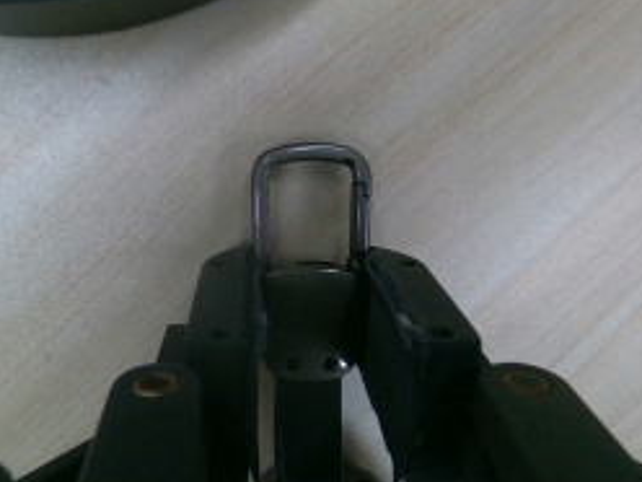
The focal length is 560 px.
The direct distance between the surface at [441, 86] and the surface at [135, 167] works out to 5.9 centimetres.
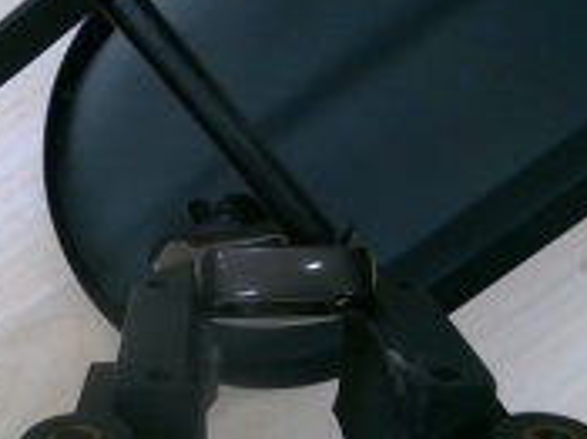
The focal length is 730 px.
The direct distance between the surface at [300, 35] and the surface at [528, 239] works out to 11.2 centimetres.
